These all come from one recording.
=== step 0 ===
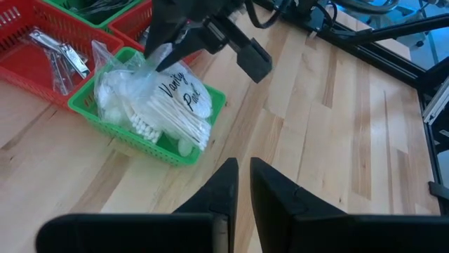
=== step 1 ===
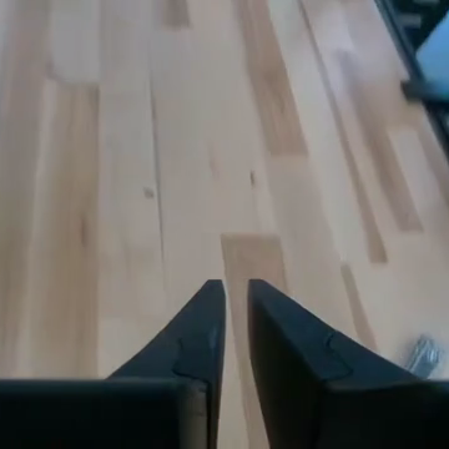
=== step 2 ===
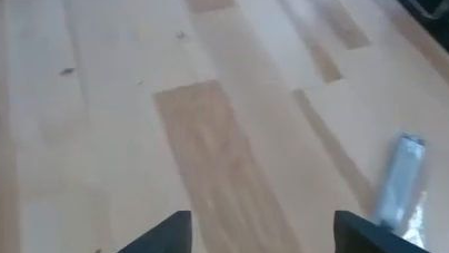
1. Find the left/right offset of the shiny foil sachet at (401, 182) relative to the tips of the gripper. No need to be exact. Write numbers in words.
right by nine centimetres
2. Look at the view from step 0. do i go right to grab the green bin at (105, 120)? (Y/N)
N
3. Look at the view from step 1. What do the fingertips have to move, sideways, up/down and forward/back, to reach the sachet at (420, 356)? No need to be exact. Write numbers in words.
right by fourteen centimetres, then down by twelve centimetres, then forward by fourteen centimetres
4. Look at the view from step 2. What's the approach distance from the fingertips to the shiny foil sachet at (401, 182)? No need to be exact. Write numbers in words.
ten centimetres
